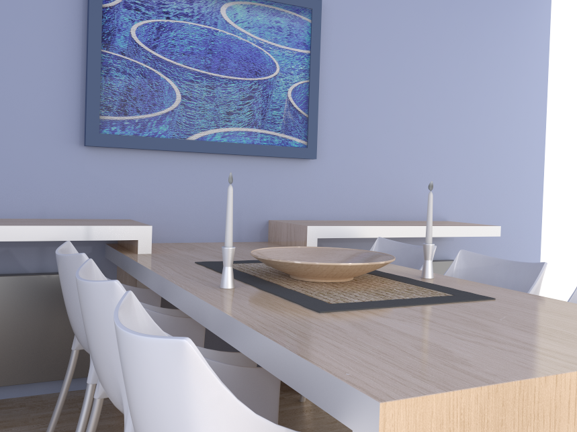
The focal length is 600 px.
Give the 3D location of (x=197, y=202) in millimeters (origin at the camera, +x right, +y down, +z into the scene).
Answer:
(-483, -73, 3153)

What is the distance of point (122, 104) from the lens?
289cm

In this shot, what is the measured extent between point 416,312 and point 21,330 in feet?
6.53

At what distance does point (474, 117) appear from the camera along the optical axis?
3.98 m

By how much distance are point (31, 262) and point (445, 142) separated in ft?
8.42

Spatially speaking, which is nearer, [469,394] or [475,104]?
[469,394]

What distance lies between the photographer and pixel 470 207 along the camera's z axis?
13.1ft

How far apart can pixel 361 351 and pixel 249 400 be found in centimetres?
42

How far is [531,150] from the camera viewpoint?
167 inches

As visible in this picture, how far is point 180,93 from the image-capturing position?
301 cm

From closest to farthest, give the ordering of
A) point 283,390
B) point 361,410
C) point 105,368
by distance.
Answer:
point 361,410
point 105,368
point 283,390

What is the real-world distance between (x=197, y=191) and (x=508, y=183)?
2.25 meters

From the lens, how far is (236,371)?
55.6 inches

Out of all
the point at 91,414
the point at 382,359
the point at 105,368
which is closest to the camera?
the point at 382,359

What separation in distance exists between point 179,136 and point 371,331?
1.98m

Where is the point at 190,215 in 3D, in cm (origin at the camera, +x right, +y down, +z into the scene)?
(-52, 0, 314)

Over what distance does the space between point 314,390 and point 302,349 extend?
109 millimetres

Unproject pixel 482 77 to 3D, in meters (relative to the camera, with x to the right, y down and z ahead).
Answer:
(1.31, -0.94, 3.99)

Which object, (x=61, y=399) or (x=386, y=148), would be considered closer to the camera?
(x=61, y=399)

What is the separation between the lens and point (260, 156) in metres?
3.30

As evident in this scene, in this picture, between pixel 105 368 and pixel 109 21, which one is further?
pixel 109 21

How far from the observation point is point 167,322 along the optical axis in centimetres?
192

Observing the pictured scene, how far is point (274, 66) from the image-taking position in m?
3.23
